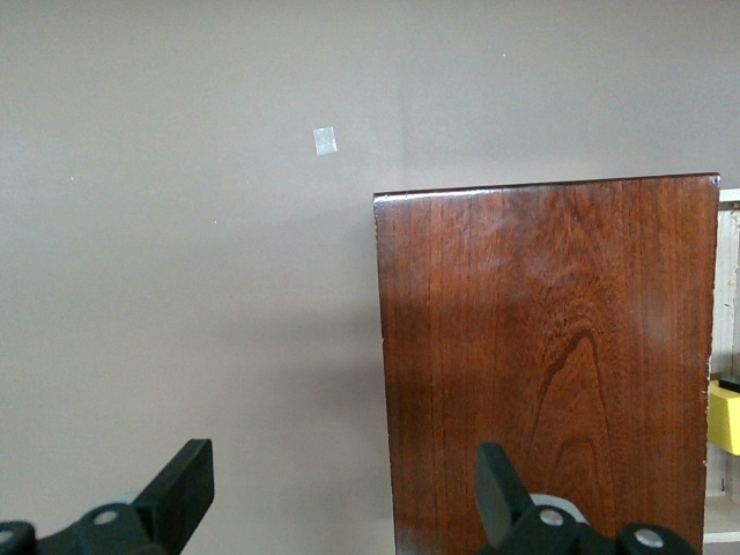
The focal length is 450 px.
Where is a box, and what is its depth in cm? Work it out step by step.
Position in the image: (542, 360)
Edges: (386, 377), (706, 362)
Apparent size = √((706 − 386)² + (377 − 362)²) = 320 px
Real size ≈ 25.0 cm
Distance = focal length × real size / apparent size = 450 × 25.0 / 320 = 35.2 cm
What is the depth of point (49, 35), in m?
0.518
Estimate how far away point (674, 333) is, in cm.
34.4
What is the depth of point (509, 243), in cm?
33.8
